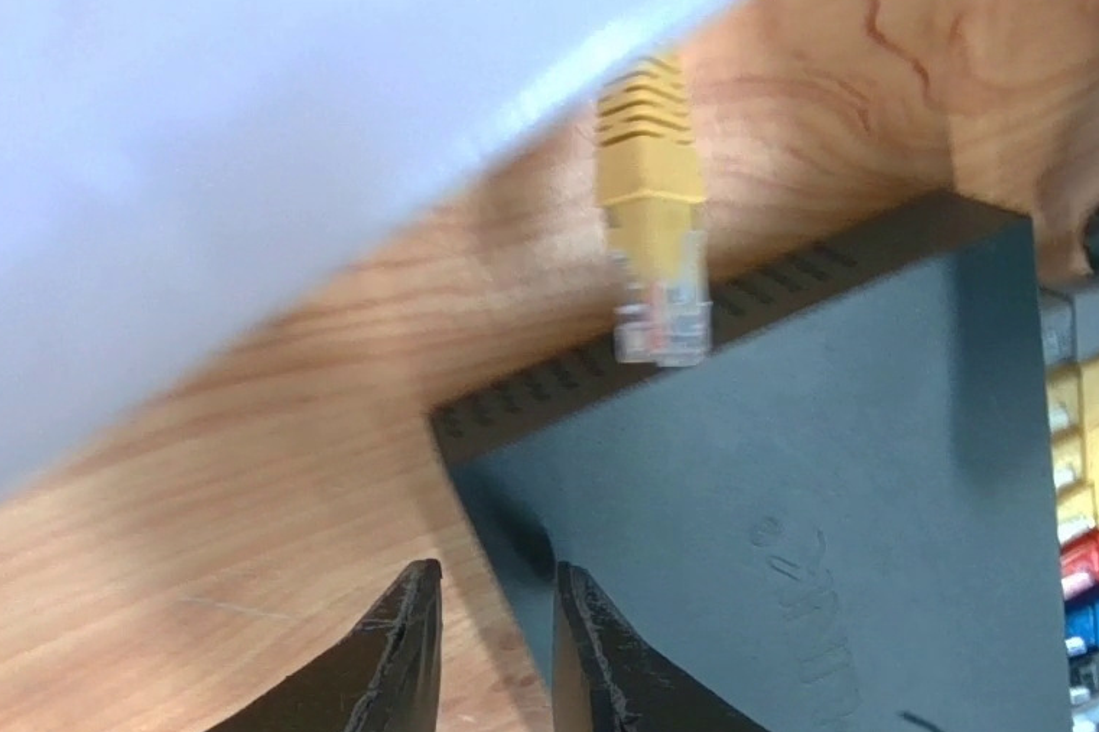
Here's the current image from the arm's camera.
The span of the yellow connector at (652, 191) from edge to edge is 0.5 inches.
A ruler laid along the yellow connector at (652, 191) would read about 1.7 inches.
